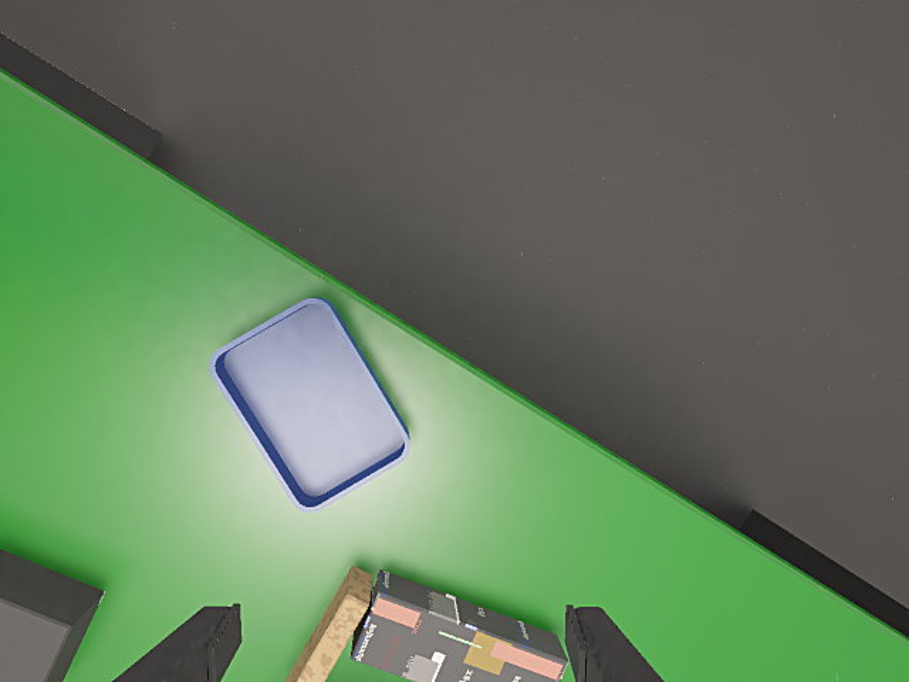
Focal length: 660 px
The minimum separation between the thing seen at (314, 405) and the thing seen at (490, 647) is 4 cm.
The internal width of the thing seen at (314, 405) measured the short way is 5 cm.
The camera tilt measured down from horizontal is 83°.
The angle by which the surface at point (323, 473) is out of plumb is 90°.
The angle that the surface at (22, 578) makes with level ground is 90°.
